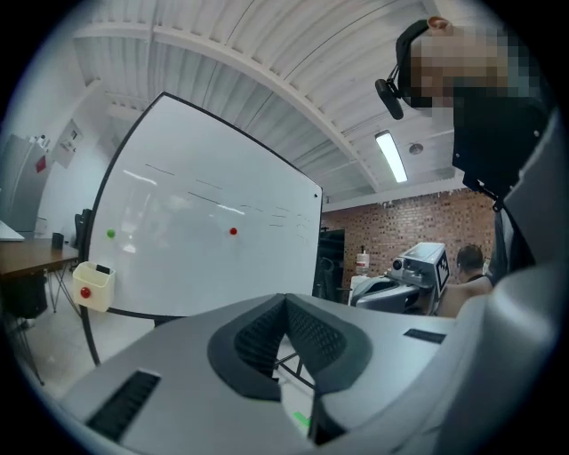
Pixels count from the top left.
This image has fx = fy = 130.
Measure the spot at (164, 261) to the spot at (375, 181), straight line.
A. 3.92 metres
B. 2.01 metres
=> A.
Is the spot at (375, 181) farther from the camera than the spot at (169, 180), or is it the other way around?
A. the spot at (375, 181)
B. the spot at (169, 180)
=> A.
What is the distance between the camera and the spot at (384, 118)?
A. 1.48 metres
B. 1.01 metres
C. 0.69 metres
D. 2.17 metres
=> A.
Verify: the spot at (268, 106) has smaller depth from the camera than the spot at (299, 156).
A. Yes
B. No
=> A.
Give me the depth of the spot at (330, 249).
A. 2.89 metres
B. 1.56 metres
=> A.
